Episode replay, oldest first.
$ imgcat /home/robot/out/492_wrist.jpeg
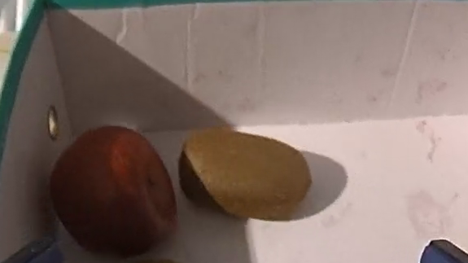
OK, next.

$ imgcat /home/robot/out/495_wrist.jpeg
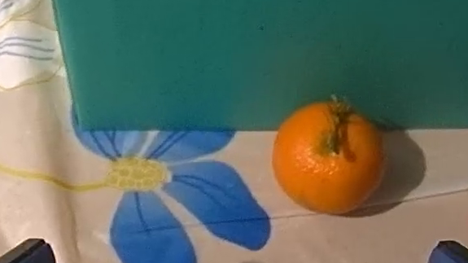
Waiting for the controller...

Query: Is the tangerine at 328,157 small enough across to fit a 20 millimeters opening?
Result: No.
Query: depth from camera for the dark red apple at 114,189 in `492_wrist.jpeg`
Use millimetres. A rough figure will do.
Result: 274 millimeters.
